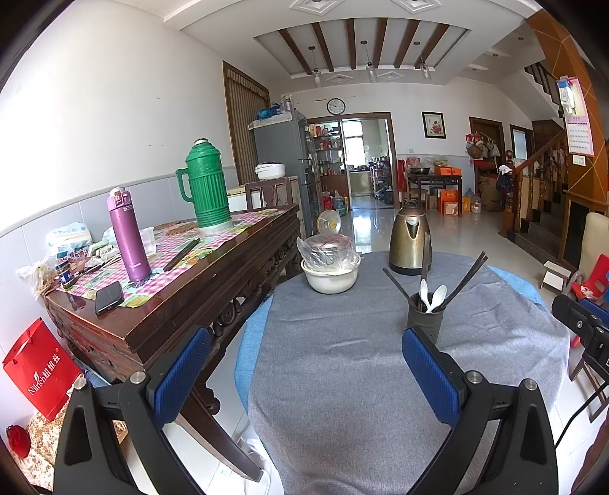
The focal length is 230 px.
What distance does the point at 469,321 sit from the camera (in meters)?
0.451

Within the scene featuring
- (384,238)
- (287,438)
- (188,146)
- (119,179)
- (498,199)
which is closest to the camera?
(287,438)

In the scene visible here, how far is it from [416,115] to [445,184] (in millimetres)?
1529

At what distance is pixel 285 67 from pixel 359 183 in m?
2.885

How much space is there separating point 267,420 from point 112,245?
0.925 metres

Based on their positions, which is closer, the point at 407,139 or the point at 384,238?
the point at 384,238

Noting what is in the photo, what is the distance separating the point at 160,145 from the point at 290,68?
286.1 centimetres

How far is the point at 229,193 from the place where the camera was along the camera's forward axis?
183.6cm

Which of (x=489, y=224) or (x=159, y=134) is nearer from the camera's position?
(x=159, y=134)

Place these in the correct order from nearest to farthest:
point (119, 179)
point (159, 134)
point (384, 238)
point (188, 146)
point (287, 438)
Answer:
point (287, 438)
point (119, 179)
point (159, 134)
point (188, 146)
point (384, 238)

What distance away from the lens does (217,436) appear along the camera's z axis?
0.418m

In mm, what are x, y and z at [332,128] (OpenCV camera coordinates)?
(592, -2733, 4215)

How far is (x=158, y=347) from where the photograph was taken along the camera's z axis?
31.9cm

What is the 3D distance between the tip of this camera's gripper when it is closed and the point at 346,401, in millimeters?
304

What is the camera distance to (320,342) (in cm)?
49.4

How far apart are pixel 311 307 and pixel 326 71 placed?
13.649 feet

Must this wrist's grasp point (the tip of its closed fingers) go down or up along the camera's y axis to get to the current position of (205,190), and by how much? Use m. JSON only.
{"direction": "up", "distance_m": 0.265}

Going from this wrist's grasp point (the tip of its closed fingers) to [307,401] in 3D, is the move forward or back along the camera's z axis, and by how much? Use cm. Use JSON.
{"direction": "forward", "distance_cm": 22.2}

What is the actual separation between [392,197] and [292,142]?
9.039 ft

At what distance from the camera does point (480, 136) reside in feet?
10.936

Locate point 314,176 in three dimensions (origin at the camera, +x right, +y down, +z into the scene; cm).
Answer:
(17.5, -135.6, 356.4)

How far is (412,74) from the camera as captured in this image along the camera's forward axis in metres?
2.908

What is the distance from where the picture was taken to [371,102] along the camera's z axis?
371.0cm

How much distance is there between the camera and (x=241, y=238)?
634mm

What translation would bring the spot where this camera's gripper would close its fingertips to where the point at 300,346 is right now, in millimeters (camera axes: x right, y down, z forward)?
(-7, 152, 361)

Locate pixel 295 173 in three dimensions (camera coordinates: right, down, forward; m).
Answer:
(-0.116, -1.153, 2.917)

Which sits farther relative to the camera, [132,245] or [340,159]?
[340,159]
